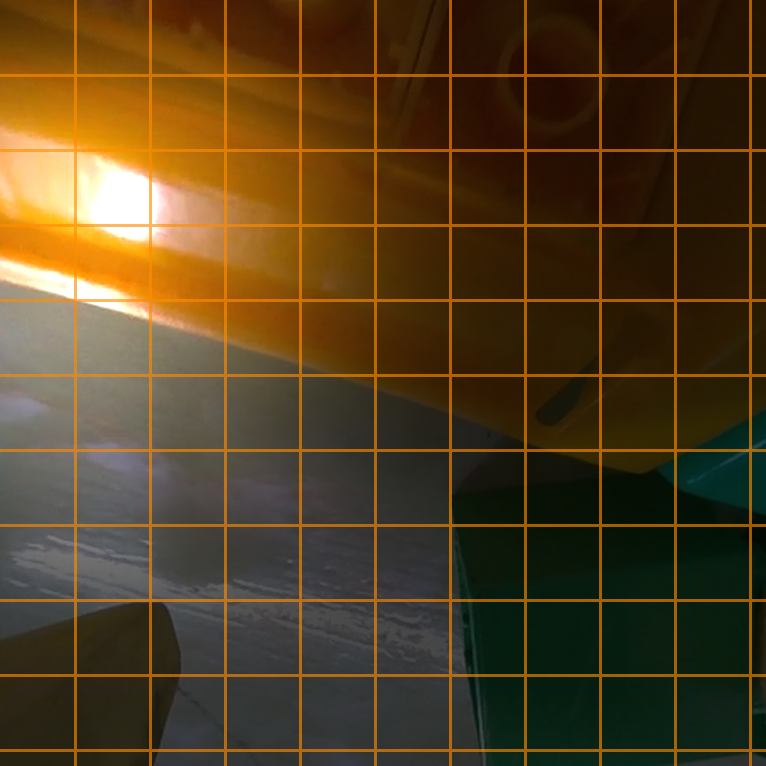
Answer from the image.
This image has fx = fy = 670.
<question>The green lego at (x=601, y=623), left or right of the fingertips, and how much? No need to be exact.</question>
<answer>It comes to 0.02 metres to the right.</answer>
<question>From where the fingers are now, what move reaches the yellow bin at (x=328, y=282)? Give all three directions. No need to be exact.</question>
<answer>0.01 metres to the left, 0.05 metres up and 0.00 metres back in the hand's frame.</answer>
